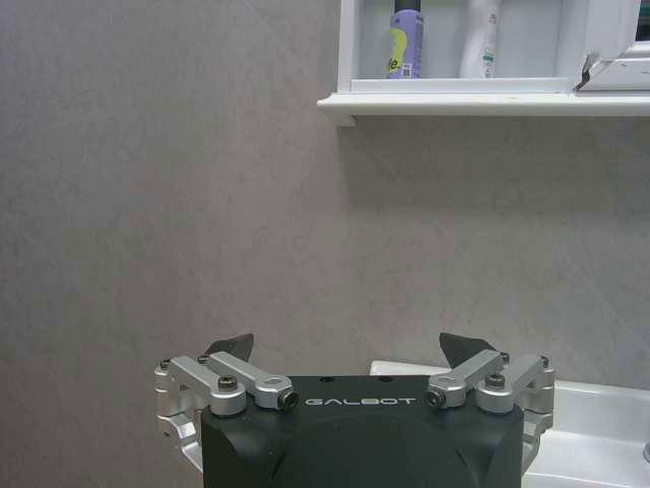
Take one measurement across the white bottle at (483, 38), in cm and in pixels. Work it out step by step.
Actual size ≈ 3.7 cm
Opposite edges: (466, 37), (495, 40)
Size in the image = √((495 - 466)² + (40 - 37)²) = 29 px
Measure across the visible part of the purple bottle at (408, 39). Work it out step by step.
Actual size ≈ 3.8 cm
Opposite edges: (392, 38), (421, 40)
Size in the image = √((421 - 392)² + (40 - 38)²) = 29 px
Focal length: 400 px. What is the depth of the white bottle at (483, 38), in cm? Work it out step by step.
Distance = focal length · actual size / size in the image = 400 · 3.7 / 29 = 51.0 cm
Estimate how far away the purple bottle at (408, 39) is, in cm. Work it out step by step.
Distance = focal length · actual size / size in the image = 400 · 3.8 / 29 = 52.4 cm
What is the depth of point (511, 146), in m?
0.554
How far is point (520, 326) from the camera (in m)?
0.586
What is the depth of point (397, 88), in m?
0.479
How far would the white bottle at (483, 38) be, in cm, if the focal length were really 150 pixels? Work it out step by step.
Distance = focal length · actual size / size in the image = 150 · 3.7 / 29 = 19.1 cm
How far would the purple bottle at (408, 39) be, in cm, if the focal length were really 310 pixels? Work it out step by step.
Distance = focal length · actual size / size in the image = 310 · 3.8 / 29 = 40.6 cm
